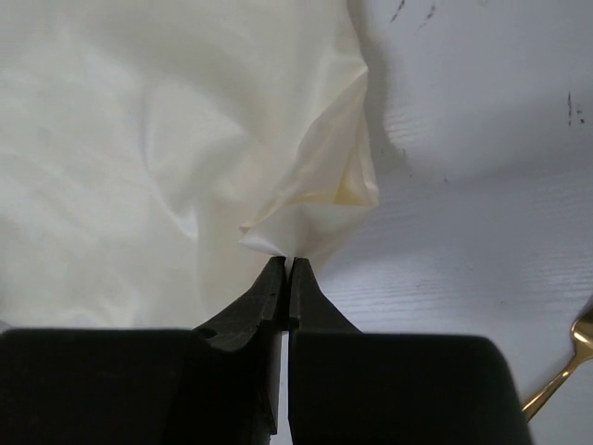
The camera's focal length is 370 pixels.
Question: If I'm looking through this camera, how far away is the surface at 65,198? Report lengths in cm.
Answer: about 28.0cm

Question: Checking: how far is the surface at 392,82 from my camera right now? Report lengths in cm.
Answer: about 17.0cm

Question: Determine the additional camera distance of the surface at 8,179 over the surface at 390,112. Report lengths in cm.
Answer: about 12.5cm

